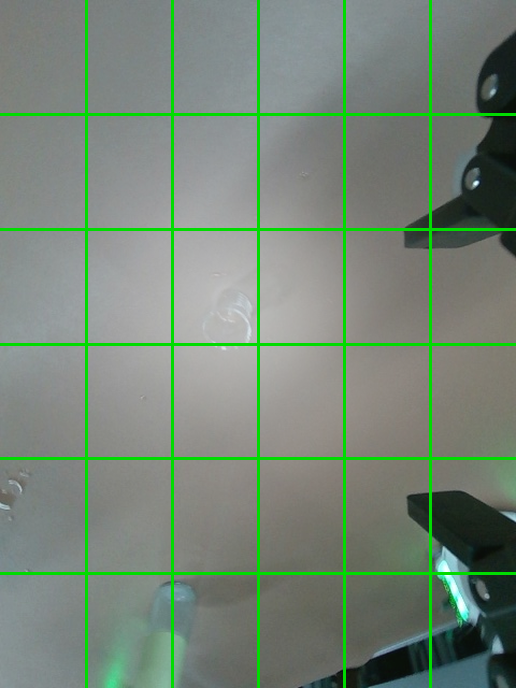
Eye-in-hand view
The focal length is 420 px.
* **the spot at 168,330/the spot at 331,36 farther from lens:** spot at 168,330
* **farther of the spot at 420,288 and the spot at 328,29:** spot at 420,288
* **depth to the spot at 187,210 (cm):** 44.4
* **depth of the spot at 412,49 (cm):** 36.9
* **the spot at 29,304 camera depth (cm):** 50.6
